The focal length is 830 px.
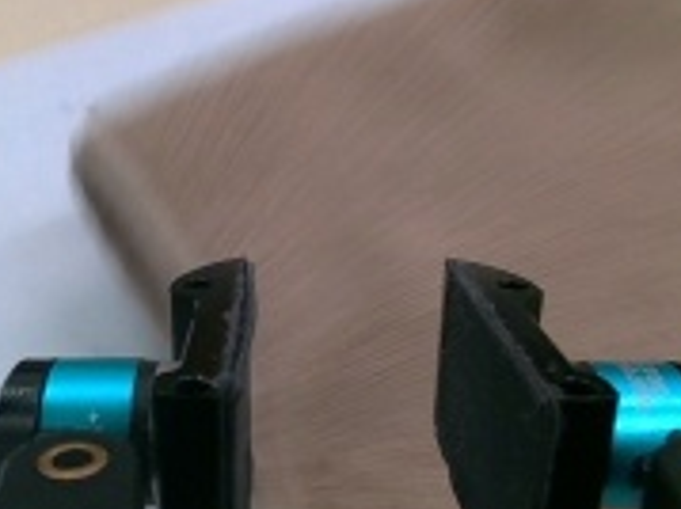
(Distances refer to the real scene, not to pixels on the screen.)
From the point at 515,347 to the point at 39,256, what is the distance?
0.16 m

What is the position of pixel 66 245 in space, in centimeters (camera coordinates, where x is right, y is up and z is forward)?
(-7.3, 0.3, 21.5)

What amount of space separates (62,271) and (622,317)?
0.470 ft

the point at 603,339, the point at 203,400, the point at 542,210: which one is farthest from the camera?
the point at 542,210

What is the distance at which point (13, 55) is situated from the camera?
0.849ft

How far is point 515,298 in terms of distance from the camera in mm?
101

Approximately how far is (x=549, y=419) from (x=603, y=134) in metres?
0.18

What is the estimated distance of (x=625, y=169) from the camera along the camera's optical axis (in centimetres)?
24.3

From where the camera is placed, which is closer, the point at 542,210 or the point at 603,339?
the point at 603,339

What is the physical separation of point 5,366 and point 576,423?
15.4 centimetres

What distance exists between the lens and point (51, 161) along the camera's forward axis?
23.2cm

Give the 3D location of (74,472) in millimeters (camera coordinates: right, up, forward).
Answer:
(-23, -19, 68)

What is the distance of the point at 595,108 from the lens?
25.1cm

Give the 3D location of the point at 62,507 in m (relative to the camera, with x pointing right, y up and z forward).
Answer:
(-0.022, -0.020, 0.063)

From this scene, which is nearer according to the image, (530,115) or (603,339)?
(603,339)

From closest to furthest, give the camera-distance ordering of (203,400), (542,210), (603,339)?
(203,400) < (603,339) < (542,210)

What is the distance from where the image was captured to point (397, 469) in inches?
7.23

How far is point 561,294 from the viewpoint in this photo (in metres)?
0.22

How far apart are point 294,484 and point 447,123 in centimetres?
11.2

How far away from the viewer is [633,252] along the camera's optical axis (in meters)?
0.23

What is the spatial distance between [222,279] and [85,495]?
0.136 feet

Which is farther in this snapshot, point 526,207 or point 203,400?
point 526,207

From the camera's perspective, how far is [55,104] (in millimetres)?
247
